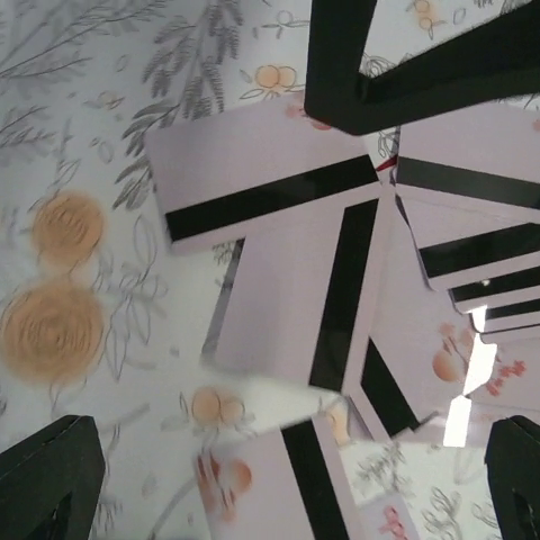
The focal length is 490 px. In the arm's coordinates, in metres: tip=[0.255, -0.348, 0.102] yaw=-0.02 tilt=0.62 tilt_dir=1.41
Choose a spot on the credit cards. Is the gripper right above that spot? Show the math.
Credit cards: at (281, 281)
Spot straight below the gripper: (274, 400)
Error right in the image ≈ 0.002 m
Error up in the image ≈ 0.045 m
Image right, in the arm's axes = (cos(yaw), sin(yaw)) = (cos(-0.02), sin(-0.02)) = (1.000, -0.020)
Image up, in the arm's axes = (-sin(yaw), cos(yaw)) = (0.020, 1.000)
Move = error right * image right + error up * image up = 0.002 * (1.000, -0.020) + 0.045 * (0.020, 1.000) = (0.003, 0.045) m
New position = tip + move = (0.255, -0.348) + (0.003, 0.045) = (0.258, -0.303) m
Distance to move = sqrt(0.003^2 + 0.045^2) = 0.045 m
Lined up (within 0.02 m)? 0.045 >= 0.02, so no
